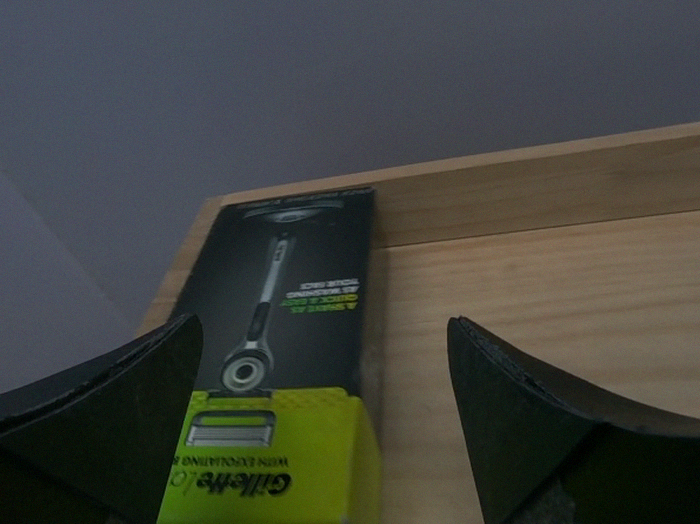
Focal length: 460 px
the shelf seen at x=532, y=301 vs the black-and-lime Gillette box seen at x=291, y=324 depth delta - 2.1 inches
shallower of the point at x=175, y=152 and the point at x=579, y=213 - the point at x=579, y=213
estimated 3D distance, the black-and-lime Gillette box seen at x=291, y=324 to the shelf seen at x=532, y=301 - 5.5 inches
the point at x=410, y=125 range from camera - 14.3 inches
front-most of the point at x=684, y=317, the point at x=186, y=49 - the point at x=684, y=317
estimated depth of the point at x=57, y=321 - 18.5 inches
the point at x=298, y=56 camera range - 13.5 inches
